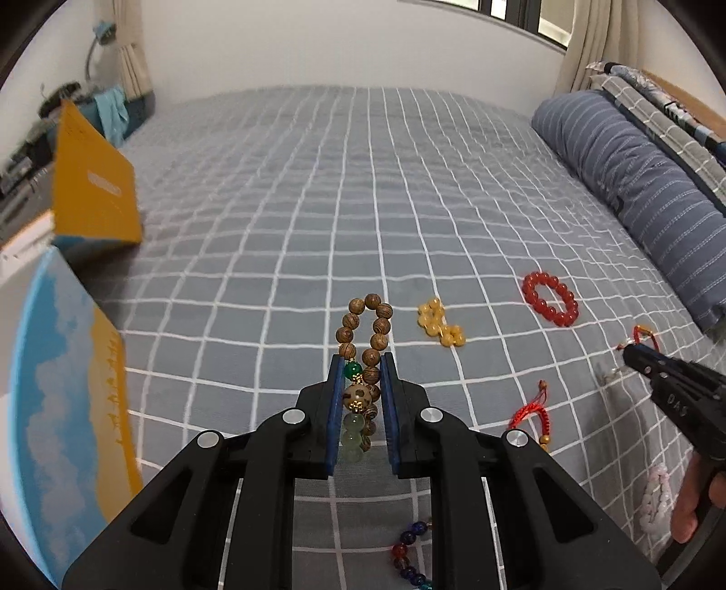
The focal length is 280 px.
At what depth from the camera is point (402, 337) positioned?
215 millimetres

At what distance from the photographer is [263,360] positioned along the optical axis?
0.194 meters

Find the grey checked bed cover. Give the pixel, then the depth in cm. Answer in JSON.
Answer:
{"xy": [272, 204], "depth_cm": 34.3}

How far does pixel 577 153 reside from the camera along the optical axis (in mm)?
538

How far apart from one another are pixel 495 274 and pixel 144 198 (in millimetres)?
576

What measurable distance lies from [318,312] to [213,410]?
0.115 metres

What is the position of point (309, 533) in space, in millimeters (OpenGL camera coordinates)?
(-31, -141, -120)

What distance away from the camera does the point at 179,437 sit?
0.145m

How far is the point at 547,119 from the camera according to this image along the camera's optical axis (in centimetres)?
61.8

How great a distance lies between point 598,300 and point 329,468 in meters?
0.369

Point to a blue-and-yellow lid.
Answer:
(68, 409)

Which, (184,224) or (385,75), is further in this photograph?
(385,75)

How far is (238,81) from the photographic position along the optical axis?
0.726 metres

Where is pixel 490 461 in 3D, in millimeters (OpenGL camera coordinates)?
(35, -44, -60)

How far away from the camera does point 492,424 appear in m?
0.166

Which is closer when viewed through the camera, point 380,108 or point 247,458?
point 247,458

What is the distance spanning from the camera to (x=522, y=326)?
22.7 centimetres

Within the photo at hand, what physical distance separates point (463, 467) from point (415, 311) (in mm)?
183

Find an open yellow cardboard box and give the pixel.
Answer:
(91, 191)

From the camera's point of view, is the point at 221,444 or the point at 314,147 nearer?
the point at 221,444
